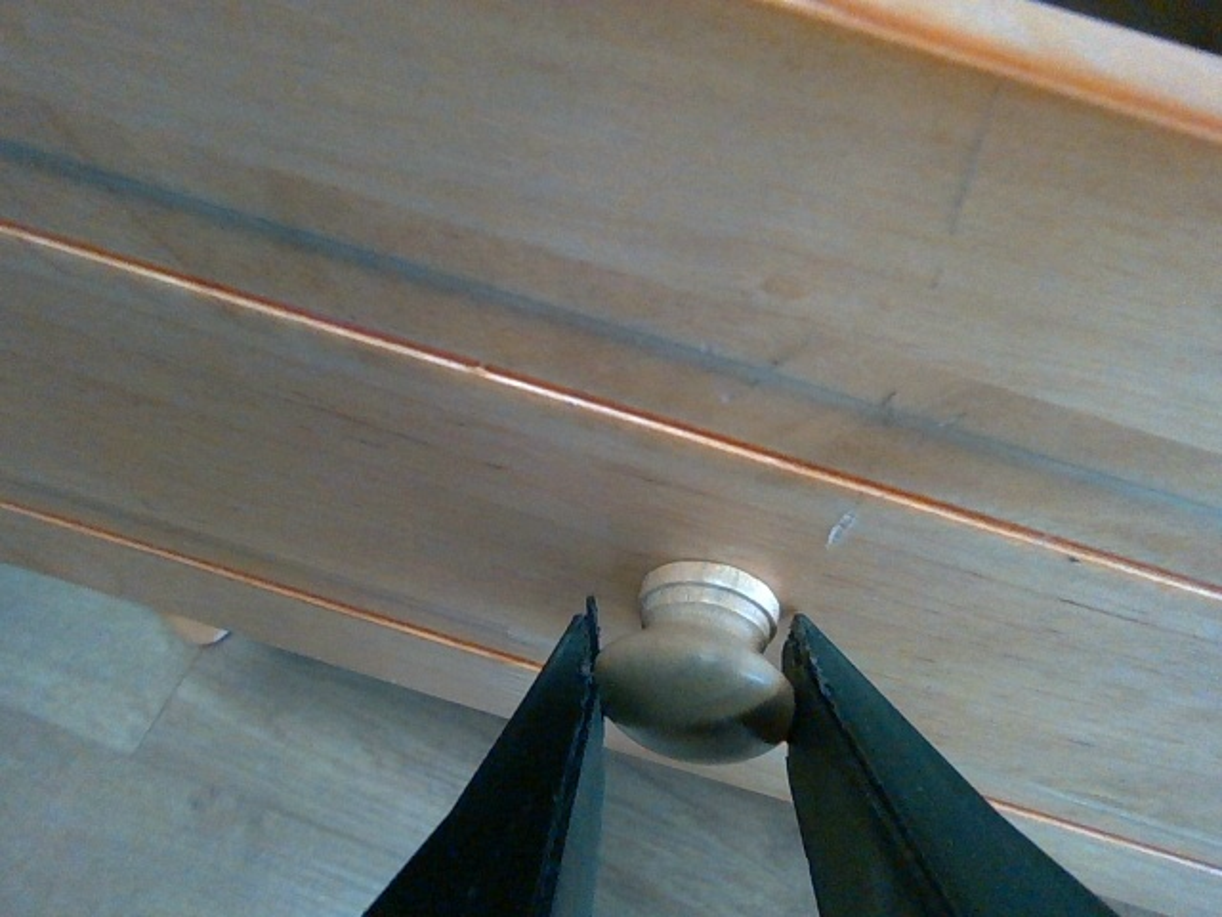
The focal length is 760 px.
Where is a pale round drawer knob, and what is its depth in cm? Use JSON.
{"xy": [690, 686], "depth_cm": 8.4}
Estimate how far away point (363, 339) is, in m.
0.075
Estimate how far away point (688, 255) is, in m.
0.062
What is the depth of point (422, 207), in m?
0.063
